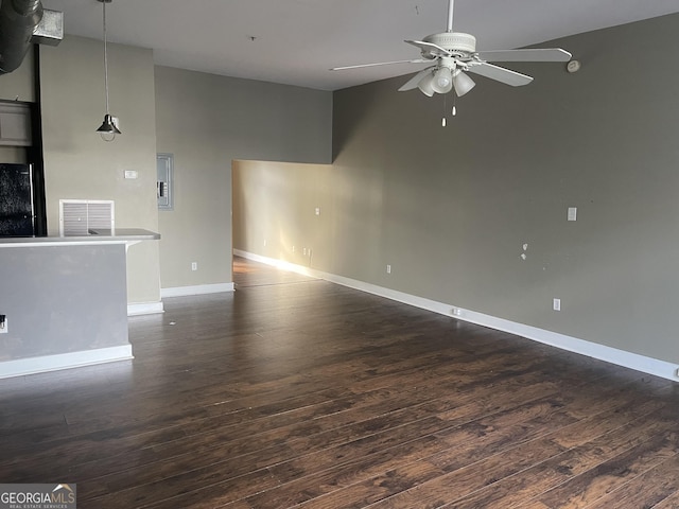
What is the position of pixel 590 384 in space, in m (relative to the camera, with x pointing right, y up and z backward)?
(1.91, -0.99, -3.66)

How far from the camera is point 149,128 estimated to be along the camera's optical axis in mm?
5242

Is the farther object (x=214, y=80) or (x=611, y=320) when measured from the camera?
(x=214, y=80)

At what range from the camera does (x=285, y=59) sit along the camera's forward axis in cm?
542

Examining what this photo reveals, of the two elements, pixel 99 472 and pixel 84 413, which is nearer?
pixel 99 472

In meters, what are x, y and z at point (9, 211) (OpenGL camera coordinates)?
(-3.18, 0.41, -4.62)

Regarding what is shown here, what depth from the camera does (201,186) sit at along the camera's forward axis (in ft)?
20.7

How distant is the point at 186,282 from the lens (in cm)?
634

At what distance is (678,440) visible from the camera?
2820 millimetres

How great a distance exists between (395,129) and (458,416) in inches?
164

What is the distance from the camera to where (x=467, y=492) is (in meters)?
2.28

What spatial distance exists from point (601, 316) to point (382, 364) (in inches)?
78.5

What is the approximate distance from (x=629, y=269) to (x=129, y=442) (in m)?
3.93

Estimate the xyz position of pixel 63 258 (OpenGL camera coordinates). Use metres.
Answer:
(-2.10, -0.03, -3.64)

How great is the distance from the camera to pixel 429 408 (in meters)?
3.16

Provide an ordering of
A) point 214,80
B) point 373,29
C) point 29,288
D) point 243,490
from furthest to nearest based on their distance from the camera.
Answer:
point 214,80 → point 373,29 → point 29,288 → point 243,490

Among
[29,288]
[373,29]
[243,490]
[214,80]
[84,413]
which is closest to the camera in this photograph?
[243,490]

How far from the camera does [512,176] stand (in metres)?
4.88

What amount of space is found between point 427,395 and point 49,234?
3974 millimetres

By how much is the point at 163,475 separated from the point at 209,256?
4341 millimetres

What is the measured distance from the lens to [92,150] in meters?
4.95

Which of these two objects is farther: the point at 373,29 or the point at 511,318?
the point at 511,318

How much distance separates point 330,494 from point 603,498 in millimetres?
1283
